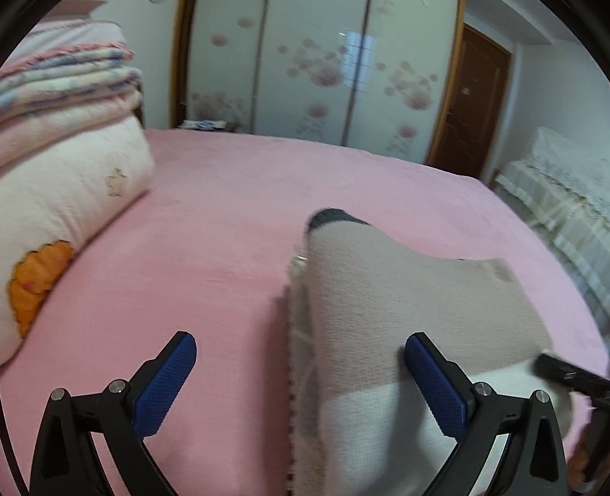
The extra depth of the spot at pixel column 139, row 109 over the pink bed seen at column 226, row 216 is 0.520 metres.
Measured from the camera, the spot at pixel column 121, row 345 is 0.244 metres away.
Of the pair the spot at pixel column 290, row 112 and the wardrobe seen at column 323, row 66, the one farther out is the spot at pixel column 290, row 112.
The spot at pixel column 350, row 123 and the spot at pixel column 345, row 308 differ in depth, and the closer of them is the spot at pixel column 345, row 308.
